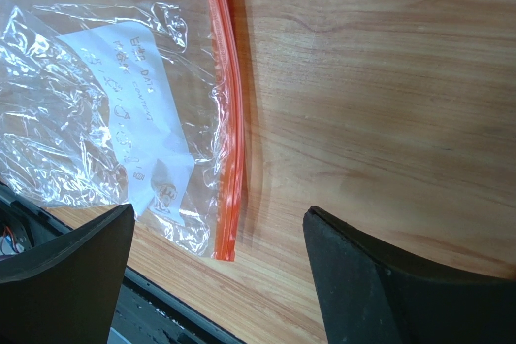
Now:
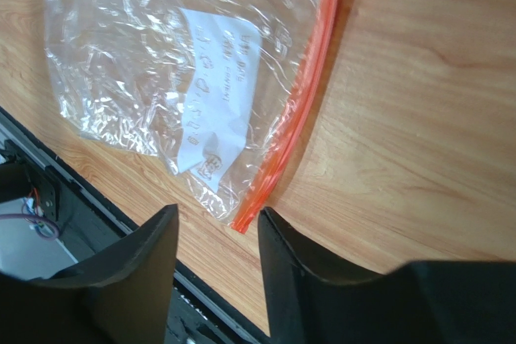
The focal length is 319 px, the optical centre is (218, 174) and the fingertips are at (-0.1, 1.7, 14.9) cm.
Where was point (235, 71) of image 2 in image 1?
[142, 83]
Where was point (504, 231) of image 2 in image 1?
[416, 207]
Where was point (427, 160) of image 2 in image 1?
[323, 142]
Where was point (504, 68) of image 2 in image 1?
[366, 25]
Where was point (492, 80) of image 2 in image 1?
[359, 41]
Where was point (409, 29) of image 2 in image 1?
out of view
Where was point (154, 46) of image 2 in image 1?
[63, 89]
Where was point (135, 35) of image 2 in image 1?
[41, 85]
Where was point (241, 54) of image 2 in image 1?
[140, 61]
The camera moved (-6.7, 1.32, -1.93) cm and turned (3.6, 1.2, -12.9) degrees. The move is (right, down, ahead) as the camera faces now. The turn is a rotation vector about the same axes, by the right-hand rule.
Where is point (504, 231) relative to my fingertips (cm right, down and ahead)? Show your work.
Same point in image 1: (416, 207)
Lens distortion: small
Corrected for the turn = (416, 207) rotated by (-3.6, -1.2, 12.9) degrees = (395, 270)
Parallax in x = 395 - 504 = -109 px
Pixels from centre = 395 - 218 = 177 px
Depth = (focal length × move right - pixels from centre × move ahead) / parallax = (319 × (-6.7) - 177 × (-1.93)) / (-109) = (-2137.3 - (-341.61)) / (-109) = -1795.69 / (-109) = 16.5 cm
Right of the camera ≈ 15.1 cm
Down from the camera ≈ 3.0 cm
Offset = (right, down, depth) - fingertips = (15.1, 3.0, 16.5) - (-0.1, 1.7, 14.9) = (15.2, 1.3, 1.6) cm
Would the fingertips close on that exact spot? no
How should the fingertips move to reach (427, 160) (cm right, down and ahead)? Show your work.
Same point in image 1: (323, 142)
Lens distortion: small
Corrected for the turn = (323, 142) rotated by (-3.6, -1.2, 12.9) degrees = (318, 185)
Parallax in x = 318 - 427 = -109 px
Pixels from centre = 318 - 218 = 100 px
Depth = (focal length × move right - pixels from centre × move ahead) / parallax = (319 × (-6.7) - 100 × (-1.93)) / (-109) = (-2137.3 - (-193)) / (-109) = -1944.3 / (-109) = 17.8 cm
Right of the camera ≈ 11.8 cm
Down from the camera ≈ -0.8 cm
Offset = (right, down, depth) - fingertips = (11.8, -0.8, 17.8) - (-0.1, 1.7, 14.9) = (11.9, -2.5, 2.9) cm
Would the fingertips close on that exact spot? no
